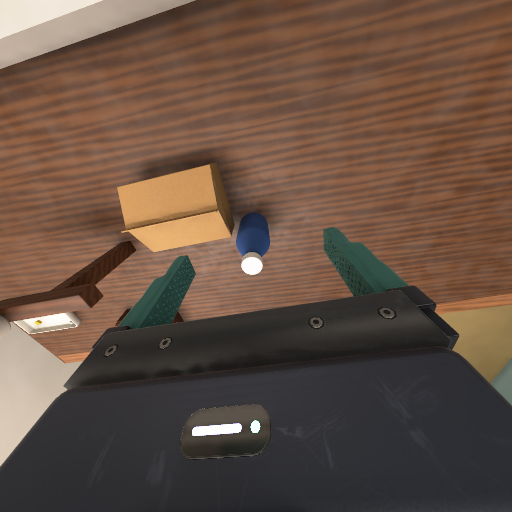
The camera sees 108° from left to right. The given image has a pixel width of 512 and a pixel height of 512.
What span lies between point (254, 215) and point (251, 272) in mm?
159

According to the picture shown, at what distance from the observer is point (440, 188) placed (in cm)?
40.1

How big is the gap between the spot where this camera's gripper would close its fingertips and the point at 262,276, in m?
0.376

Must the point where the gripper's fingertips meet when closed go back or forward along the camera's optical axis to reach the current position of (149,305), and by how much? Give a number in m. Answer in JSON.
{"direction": "back", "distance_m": 0.048}

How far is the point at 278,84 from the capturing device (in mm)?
317

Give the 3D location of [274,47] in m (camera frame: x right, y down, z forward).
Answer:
(0.030, -0.335, 0.295)

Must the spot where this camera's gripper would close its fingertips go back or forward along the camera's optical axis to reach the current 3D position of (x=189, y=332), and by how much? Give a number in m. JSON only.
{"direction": "back", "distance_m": 0.089}

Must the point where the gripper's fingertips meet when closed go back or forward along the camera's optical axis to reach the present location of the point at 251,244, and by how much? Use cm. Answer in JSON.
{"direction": "forward", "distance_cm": 16.5}

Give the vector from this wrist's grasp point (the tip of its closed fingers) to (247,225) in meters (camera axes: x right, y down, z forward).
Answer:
(-0.016, -0.056, 0.204)

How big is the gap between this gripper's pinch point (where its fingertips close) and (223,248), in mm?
337

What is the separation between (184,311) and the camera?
0.595 metres

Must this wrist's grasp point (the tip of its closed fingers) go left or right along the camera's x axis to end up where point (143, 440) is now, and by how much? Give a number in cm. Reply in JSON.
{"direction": "left", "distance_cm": 2.4}

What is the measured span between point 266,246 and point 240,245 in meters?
0.048

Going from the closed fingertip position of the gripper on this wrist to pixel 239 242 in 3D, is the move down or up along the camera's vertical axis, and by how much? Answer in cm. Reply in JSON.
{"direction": "up", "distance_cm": 2.2}

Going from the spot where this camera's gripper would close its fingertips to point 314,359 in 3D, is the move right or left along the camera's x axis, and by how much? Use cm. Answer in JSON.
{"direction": "right", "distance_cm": 1.6}

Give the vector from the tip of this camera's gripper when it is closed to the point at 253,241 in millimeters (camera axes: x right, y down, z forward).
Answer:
(-4, -23, 170)

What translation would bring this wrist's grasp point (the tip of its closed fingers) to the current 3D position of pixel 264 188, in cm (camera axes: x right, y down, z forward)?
(1.9, -14.5, 25.1)

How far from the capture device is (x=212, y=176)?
326mm

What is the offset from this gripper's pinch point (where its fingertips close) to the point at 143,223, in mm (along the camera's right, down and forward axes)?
(-205, -57, 183)

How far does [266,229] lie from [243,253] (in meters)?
0.081
